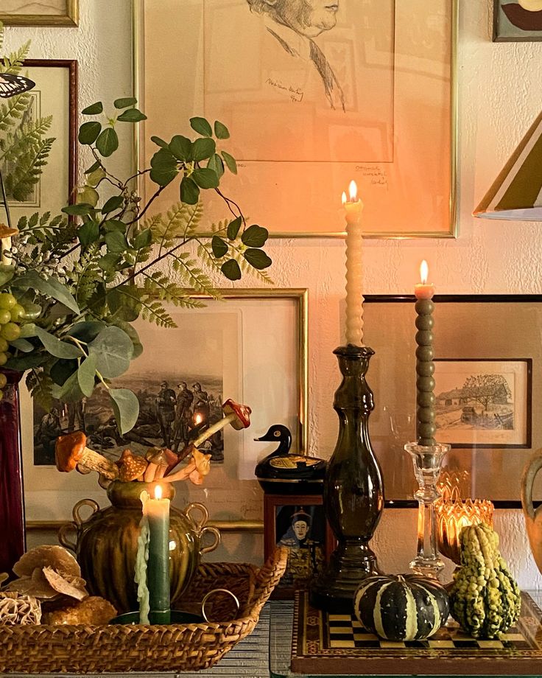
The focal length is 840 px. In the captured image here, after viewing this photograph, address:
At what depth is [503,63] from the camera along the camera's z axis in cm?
121

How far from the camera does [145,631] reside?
0.84 m

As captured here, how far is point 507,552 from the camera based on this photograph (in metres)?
1.22

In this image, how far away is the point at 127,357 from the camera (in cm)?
89

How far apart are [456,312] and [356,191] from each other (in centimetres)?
23

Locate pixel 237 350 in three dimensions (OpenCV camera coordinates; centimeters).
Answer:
(-5, 2, 121)

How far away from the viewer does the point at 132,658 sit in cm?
85

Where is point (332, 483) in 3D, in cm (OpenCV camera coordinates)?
(8, 18, 103)

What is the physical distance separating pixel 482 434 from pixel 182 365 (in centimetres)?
44

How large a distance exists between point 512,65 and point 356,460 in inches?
24.6

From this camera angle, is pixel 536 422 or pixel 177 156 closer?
pixel 177 156

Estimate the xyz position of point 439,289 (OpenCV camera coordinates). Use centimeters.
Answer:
(24, -7, 121)

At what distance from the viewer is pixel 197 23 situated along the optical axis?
120 cm

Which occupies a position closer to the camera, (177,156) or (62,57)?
(177,156)

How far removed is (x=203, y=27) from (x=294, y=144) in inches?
8.3

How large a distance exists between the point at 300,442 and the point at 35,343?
1.44 feet

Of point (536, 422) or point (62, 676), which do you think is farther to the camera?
point (536, 422)

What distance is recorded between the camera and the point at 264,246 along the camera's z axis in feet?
3.96

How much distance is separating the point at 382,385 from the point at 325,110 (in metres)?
0.40

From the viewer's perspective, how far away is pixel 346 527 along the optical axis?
1019 millimetres

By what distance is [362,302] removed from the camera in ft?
3.82
